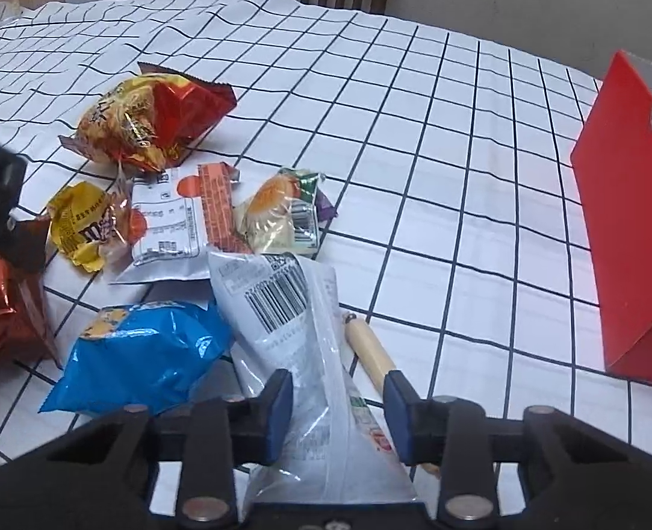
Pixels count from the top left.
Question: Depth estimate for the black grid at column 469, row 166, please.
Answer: Approximately 311 millimeters

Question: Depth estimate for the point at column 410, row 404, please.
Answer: Approximately 101 millimeters

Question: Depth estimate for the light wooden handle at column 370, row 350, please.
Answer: Approximately 203 millimeters

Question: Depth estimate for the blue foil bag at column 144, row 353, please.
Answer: Approximately 160 millimeters

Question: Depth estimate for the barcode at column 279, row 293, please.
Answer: Approximately 191 millimeters

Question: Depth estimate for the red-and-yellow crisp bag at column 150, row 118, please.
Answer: Approximately 252 millimeters

